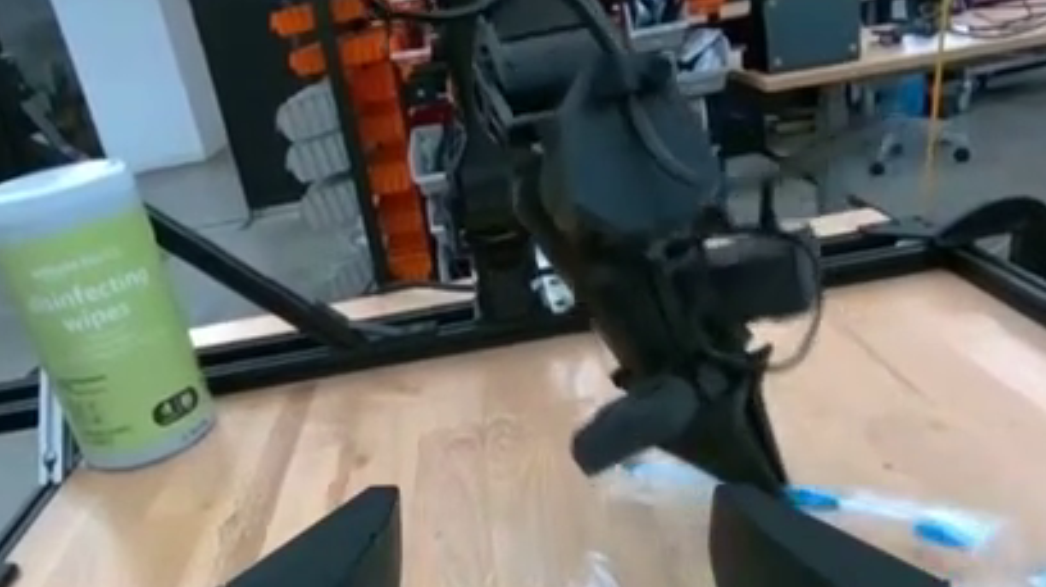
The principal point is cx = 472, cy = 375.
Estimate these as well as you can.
### Hey, could you tell me where the pale-green wipes canister sits relative to the gripper camera? Give me x, y, z in mm, with the axes defined as x right, y down, z forward.
(-270, -101, 540)

